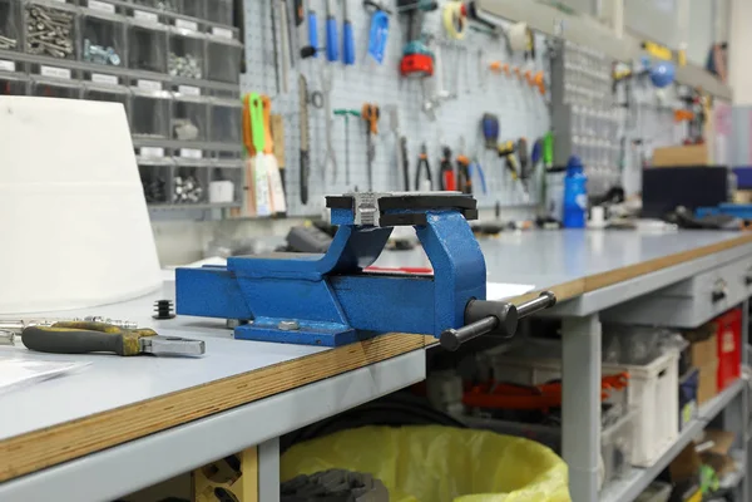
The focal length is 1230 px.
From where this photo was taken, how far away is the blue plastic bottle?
4.43m.
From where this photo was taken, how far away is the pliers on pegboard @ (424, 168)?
3.93m.
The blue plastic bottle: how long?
0.26m.
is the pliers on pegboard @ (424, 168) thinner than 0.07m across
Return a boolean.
True
